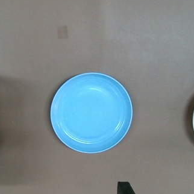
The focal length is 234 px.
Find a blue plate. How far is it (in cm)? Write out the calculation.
Position in the image: (91, 112)
Edge pixels: (62, 141), (120, 84)
Apparent size = √((120 − 62)² + (141 − 84)²) = 81 px
Real size ≈ 19.8 cm
Distance = focal length × real size ÷ apparent size = 234 × 19.8 ÷ 81 = 57.2 cm
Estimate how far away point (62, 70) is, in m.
0.567
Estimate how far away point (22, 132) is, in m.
0.586
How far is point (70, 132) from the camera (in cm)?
58.0
